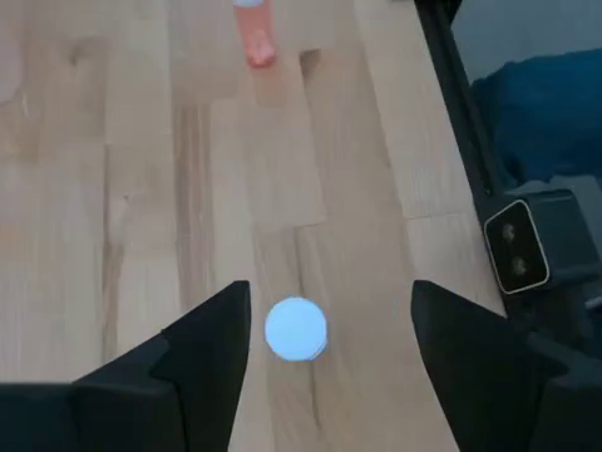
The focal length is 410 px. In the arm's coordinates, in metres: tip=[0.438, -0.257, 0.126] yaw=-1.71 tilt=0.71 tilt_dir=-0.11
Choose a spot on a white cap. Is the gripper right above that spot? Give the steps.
White cap: at (295, 320)
Where the gripper would land: (326, 330)
Error right in the picture: about -0.012 m
Error up in the picture: about 0.003 m
Picture right, in the arm's axes = (cos(yaw), sin(yaw)) = (cos(-1.71), sin(-1.71)) = (-0.139, -0.990)
Picture up, in the arm's axes = (-sin(yaw), cos(yaw)) = (0.990, -0.139)
Move = error right * picture right + error up * picture up = -0.012 * (-0.139, -0.990) + 0.003 * (0.990, -0.139) = (0.005, 0.011) m
Goal = tip + move = (0.438, -0.257) + (0.005, 0.011) = (0.443, -0.246) m
Length of the move = sqrt(0.005^2 + 0.011^2) = 0.012 m
Lined up (within 0.02 m)? 0.012 < 0.02, so yes
